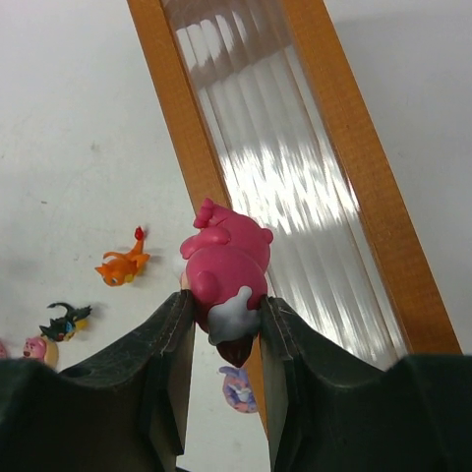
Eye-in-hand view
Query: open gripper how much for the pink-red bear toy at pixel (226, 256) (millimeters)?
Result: It measures about 32 mm.
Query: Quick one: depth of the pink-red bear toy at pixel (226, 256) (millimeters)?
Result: The depth is 145 mm.
